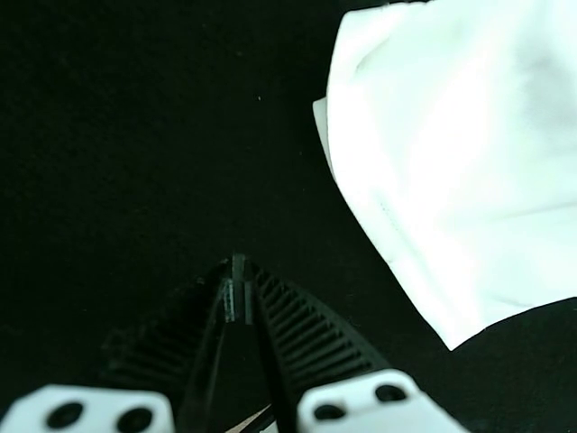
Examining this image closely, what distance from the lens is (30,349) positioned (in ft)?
0.688

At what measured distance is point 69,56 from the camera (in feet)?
0.515

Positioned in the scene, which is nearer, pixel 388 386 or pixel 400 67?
pixel 388 386

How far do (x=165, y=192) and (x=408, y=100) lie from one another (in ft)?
0.363

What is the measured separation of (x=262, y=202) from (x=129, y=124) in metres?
0.063

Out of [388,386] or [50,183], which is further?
[50,183]

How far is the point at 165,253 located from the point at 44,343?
8.4 cm

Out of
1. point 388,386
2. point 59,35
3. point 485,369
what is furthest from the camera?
point 485,369

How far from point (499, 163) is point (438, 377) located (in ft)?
0.390

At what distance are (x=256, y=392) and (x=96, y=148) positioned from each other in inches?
6.11

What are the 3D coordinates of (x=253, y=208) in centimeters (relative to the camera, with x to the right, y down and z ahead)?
(-1.1, -0.1, 18.0)

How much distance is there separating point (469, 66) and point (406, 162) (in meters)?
0.046

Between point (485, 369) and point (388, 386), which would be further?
point (485, 369)

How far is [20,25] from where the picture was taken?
0.152m

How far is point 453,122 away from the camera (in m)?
0.179

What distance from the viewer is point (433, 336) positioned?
21.6 centimetres

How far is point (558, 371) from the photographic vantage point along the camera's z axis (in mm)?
226

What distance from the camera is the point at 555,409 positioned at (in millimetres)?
240

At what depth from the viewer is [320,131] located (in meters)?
0.173

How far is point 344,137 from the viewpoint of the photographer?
17.5 centimetres

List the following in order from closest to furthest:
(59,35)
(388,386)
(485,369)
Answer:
(388,386) → (59,35) → (485,369)

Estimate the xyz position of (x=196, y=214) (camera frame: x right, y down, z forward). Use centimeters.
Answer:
(-3.6, 0.2, 18.0)

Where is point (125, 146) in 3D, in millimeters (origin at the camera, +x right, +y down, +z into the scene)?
(-63, -26, 170)
